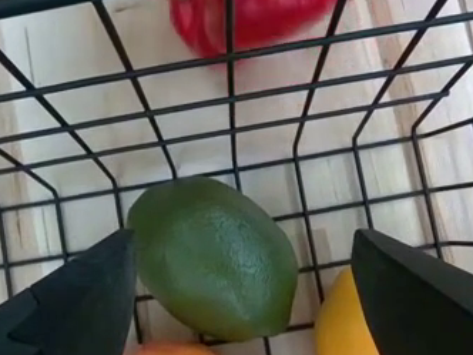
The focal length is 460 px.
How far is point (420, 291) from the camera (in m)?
0.079
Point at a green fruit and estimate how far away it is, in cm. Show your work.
Pixel: (217, 263)
Opposite edges: (146, 191), (283, 328)
Span in pixels = √((283 - 146)² + (328 - 191)²) = 194 px
Actual span ≈ 7.4 cm
Depth = focal length · actual span / span in pixels = 460 · 7.4 / 194 = 17.5 cm
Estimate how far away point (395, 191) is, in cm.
21.3
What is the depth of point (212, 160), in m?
0.217
